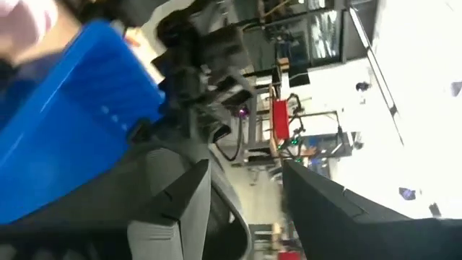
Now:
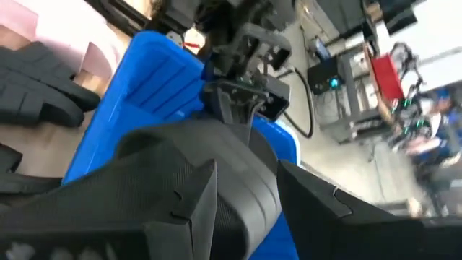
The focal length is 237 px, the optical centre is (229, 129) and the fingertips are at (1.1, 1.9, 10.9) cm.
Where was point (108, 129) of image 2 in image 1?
[38, 119]
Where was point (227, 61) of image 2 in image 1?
[194, 85]
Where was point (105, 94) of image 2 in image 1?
[43, 79]
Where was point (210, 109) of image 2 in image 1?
[174, 124]
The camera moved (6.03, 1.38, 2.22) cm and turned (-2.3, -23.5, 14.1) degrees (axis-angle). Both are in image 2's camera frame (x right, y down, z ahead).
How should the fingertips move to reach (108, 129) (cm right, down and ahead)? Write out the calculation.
Match in image 1: (38, 119)
Lens distortion: small
With the camera's turn undone = (38, 119) rotated by (2.3, 23.5, -14.1) degrees = (165, 140)
Shift in x = 165 - 108 = 57 px
Pixels from centre = 165 - 229 = -64 px
Depth = (focal length · move right - pixels from centre · move ahead) / shift = (237 · 6.03 - (-64) · 2.22) / 57 = (1429.11 - (-142.08)) / 57 = 1571.19 / 57 = 27.6 cm
Right of the camera ≈ -14.3 cm
Down from the camera ≈ 0.1 cm
From the fingertips = (right, down, depth) - fingertips = (-14.3, 0.1, 27.6) - (1.1, 1.9, 10.9) = (-15.4, -1.8, 16.7) cm
Would closing now pinch that exact spot? no
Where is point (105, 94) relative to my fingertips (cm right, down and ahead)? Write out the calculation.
Match in image 1: (43, 79)
Lens distortion: small
With the camera's turn undone = (43, 79) rotated by (2.3, 23.5, -14.1) degrees = (160, 107)
Shift in x = 160 - 105 = 55 px
Pixels from centre = 160 - 229 = -69 px
Depth = (focal length · move right - pixels from centre · move ahead) / shift = (237 · 6.03 - (-69) · 2.22) / 55 = (1429.11 - (-153.18)) / 55 = 1582.29 / 55 = 28.8 cm
Right of the camera ≈ -15.3 cm
Down from the camera ≈ -4.2 cm
From the fingertips = (right, down, depth) - fingertips = (-15.3, -4.2, 28.8) - (1.1, 1.9, 10.9) = (-16.4, -6.1, 17.9) cm
Would closing now pinch that exact spot? no
